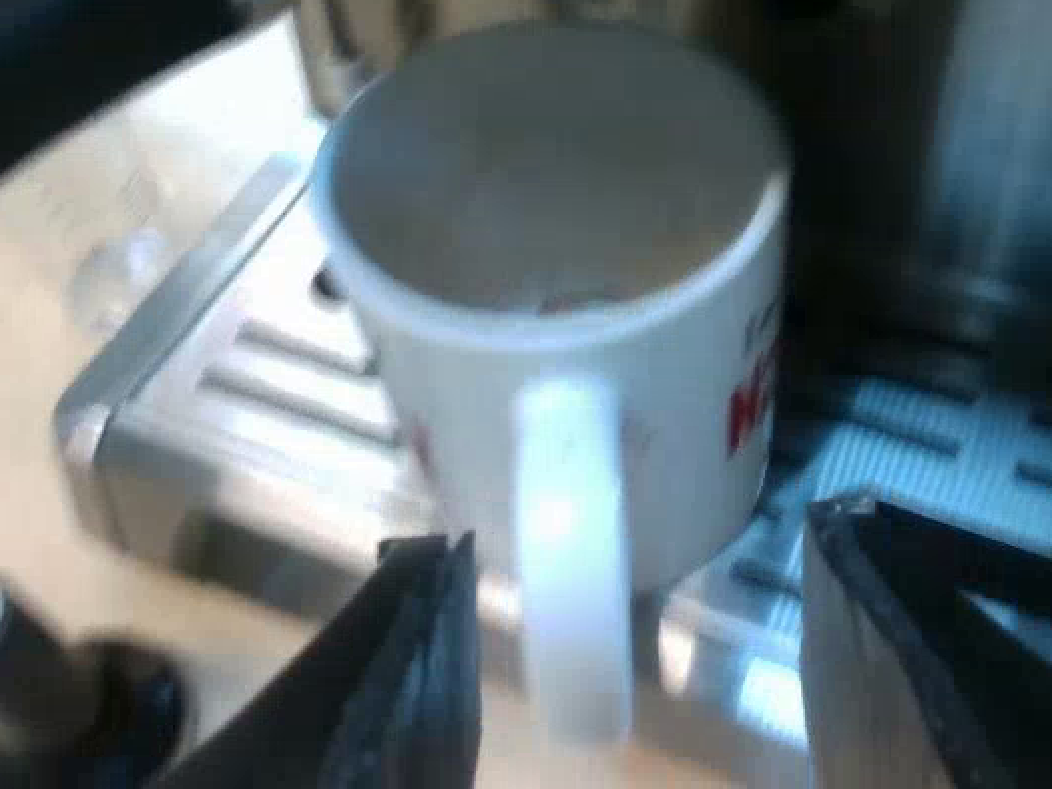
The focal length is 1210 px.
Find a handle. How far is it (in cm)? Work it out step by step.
Pixel: (570, 481)
Edge pixels: (561, 379), (584, 741)
Size in pixels = √((584 − 561)² + (741 − 379)²) = 363 px
Actual size ≈ 5.8 cm
Distance = focal length × actual size ÷ size in pixels = 1210 × 5.8 ÷ 363 = 19.3 cm
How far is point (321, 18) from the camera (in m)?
0.311
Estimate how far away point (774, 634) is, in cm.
25.1
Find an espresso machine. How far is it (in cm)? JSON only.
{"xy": [987, 26], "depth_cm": 25.1}
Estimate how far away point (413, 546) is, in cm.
11.4
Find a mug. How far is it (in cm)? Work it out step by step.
Pixel: (548, 200)
Edge pixels: (478, 31), (716, 549)
Size in pixels = √((716 − 478)² + (549 − 31)²) = 570 px
Actual size ≈ 11.5 cm
Distance = focal length × actual size ÷ size in pixels = 1210 × 11.5 ÷ 570 = 24.4 cm
